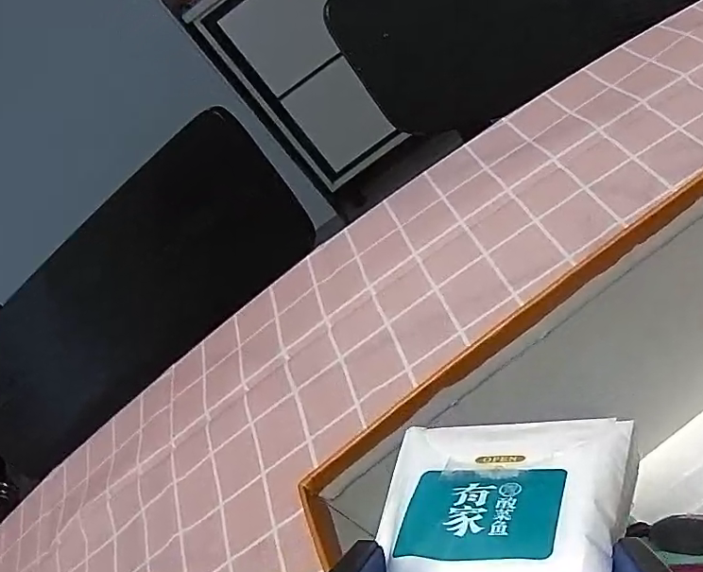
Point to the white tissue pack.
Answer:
(502,561)

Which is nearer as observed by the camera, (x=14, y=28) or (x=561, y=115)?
(x=561, y=115)

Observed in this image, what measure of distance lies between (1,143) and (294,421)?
1.641m

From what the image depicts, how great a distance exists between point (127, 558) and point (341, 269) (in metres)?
0.268

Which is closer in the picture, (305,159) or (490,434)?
(490,434)

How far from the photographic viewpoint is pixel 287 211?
2.056 feet

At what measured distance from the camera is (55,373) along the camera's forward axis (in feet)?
2.142

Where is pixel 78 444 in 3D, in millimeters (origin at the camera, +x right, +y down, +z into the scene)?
(-282, 148, 669)

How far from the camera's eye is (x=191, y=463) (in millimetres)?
494

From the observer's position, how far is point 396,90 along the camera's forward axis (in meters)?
0.637

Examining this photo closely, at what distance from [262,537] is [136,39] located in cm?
158.4

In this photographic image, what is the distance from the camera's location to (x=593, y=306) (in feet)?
0.752

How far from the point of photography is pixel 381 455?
23.7cm

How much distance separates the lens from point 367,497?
24.1cm

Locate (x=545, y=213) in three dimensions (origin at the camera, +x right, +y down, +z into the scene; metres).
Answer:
(0.122, -0.048, 0.439)

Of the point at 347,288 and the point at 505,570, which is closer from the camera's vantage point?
the point at 505,570

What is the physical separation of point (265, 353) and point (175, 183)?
197 mm

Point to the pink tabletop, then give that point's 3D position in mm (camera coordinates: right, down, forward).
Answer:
(406, 285), at (37, -1, 473)

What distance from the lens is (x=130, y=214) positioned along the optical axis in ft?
2.053
